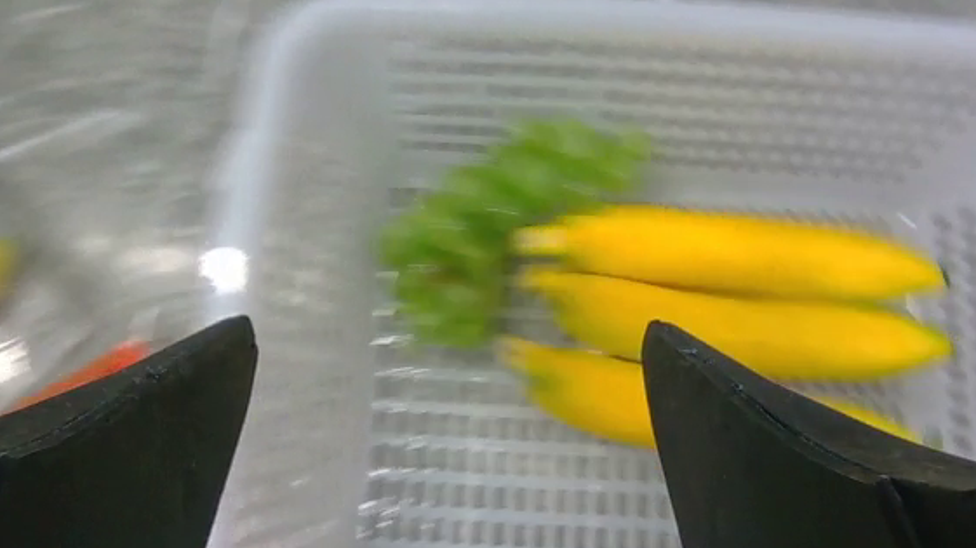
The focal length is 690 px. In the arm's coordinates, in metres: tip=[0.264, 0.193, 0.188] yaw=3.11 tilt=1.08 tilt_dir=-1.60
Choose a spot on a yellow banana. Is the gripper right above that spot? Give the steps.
Yellow banana: at (670, 247)
Where the gripper would land: (464, 370)
Error right in the picture ≈ 0.091 m
Error up in the picture ≈ 0.052 m
Picture right, in the arm's axes = (cos(yaw), sin(yaw)) = (cos(3.11), sin(3.11)) = (-1.000, 0.032)
Picture up, in the arm's axes = (-sin(yaw), cos(yaw)) = (-0.032, -1.000)
Move = error right · picture right + error up · picture up = 0.091 · (-1.000, 0.032) + 0.052 · (-0.032, -1.000) = (-0.093, -0.049) m
Target = tip + move = (0.264, 0.193) + (-0.093, -0.049) = (0.171, 0.144) m
Distance to move = √((-0.093)² + (-0.049)²) = 0.105 m
Lined up (within 0.02 m)? 0.105 ≥ 0.02, so no
